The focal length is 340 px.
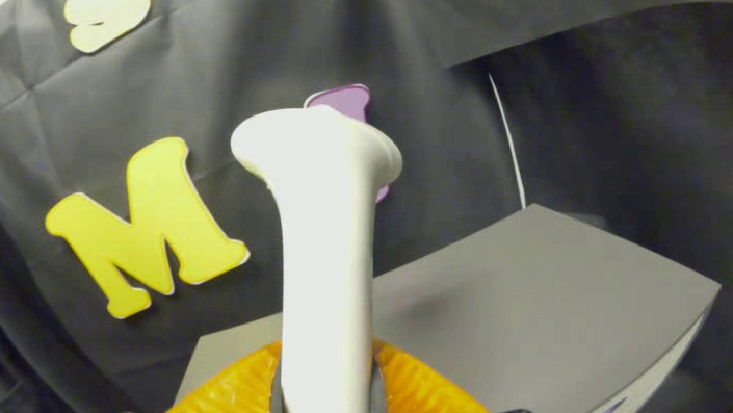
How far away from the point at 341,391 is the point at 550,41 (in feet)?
1.86

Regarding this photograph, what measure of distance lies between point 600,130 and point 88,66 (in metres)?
0.94

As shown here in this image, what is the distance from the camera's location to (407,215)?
68.2cm

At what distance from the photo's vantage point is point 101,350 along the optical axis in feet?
1.66

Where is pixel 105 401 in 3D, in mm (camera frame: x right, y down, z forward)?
(-553, 499, 428)

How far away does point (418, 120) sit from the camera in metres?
0.64

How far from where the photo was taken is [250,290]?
0.62 metres

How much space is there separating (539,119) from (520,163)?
135 mm

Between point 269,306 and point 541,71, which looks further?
point 269,306

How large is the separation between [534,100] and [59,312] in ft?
3.59

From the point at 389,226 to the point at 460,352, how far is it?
44.9cm

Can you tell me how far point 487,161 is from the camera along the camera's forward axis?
2.153ft

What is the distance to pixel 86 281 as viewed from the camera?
1.598 ft

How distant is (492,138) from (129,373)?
1.01m

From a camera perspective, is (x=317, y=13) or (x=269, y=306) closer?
(x=317, y=13)

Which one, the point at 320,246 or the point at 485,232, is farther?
the point at 485,232

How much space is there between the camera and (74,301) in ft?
1.56

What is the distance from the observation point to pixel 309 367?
0.10m

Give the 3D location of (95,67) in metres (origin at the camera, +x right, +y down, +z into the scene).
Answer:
(-0.526, -0.323, 0.438)

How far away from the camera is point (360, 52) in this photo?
1.940 feet

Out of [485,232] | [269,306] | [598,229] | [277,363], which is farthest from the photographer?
[269,306]

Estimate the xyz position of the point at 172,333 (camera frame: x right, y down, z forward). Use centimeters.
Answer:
(-40.2, 31.1, 57.1)

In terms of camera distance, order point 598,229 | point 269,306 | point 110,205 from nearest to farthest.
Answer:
point 598,229 < point 110,205 < point 269,306
